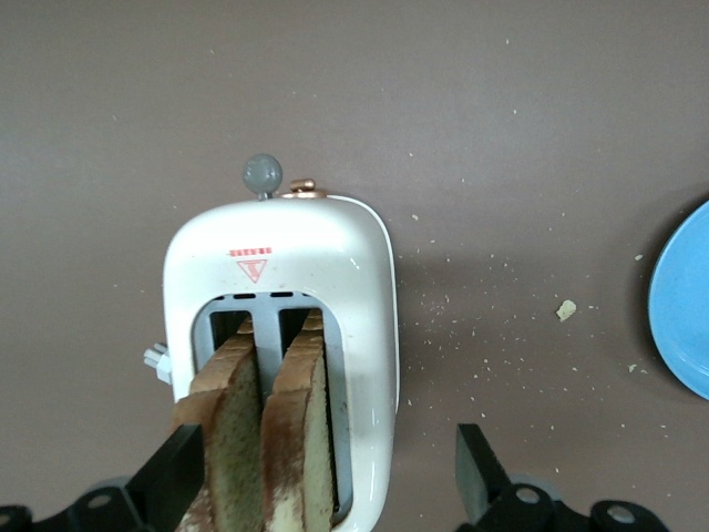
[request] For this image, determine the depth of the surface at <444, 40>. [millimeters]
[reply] Depth: 359 mm.
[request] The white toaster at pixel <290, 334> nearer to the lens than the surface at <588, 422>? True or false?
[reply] true
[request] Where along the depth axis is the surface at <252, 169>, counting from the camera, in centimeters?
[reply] 26 cm.
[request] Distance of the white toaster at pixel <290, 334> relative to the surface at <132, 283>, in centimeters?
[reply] Around 24 cm, point to point.
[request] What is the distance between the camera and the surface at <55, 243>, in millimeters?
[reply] Looks like 424 mm.
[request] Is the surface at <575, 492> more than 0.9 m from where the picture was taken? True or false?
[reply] false
